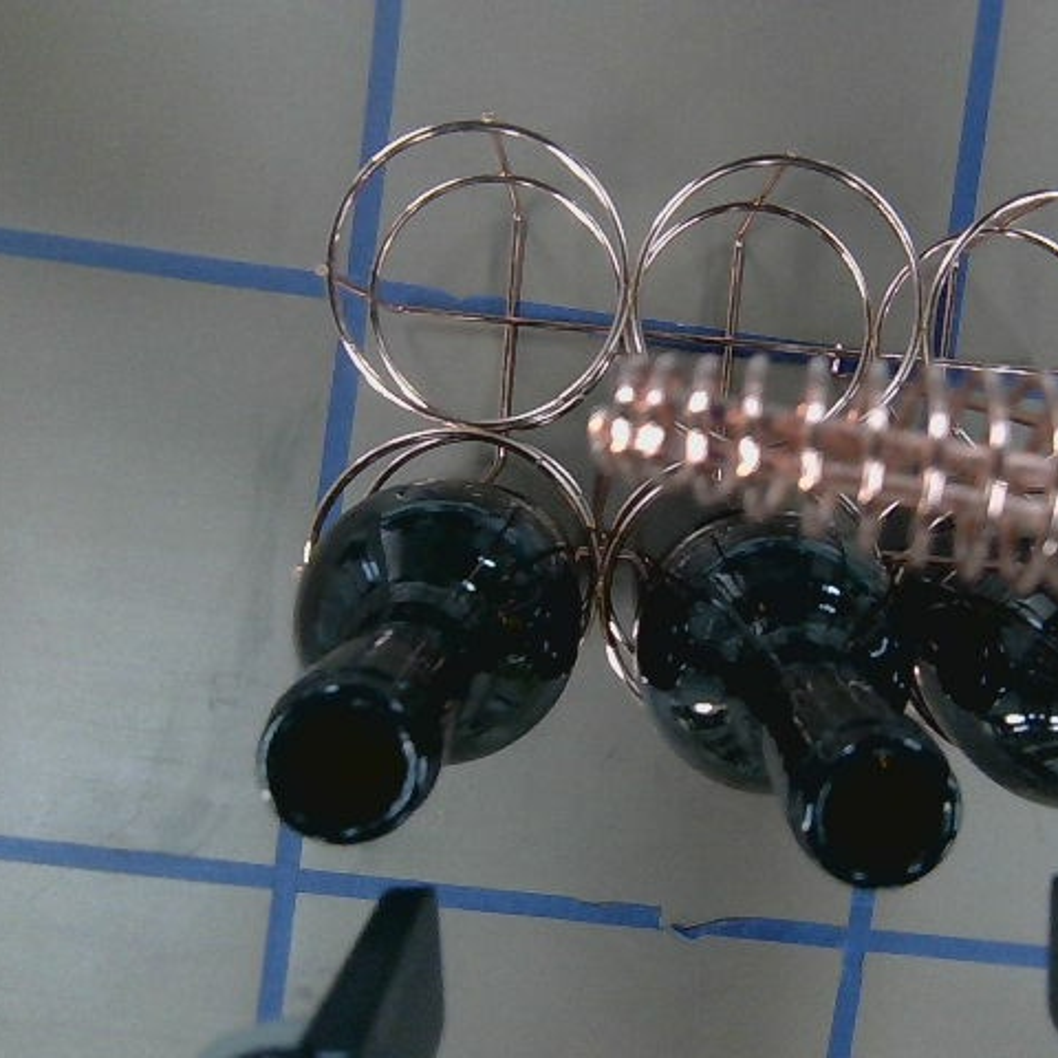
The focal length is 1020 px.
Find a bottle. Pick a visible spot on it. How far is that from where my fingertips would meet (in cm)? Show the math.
Where the fingertips would meet: pixel (739, 905), depth ≈ 16.0 cm
Bottle: pixel (439, 605), depth ≈ 21.9 cm
Forward = object depth - fingertip depth = 21.9 - 16.0 = 5.9 cm
Right of the fingertips ≈ -6.0 cm
Down from the fingertips ≈ -4.2 cm
Total distance = √(forward² + right² + down²) = √(5.9² + (-6.0)² + (-4.2)²) = 9.4 cm
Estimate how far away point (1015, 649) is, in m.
0.258
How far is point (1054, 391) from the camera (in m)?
0.139
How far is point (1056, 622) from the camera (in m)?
0.253
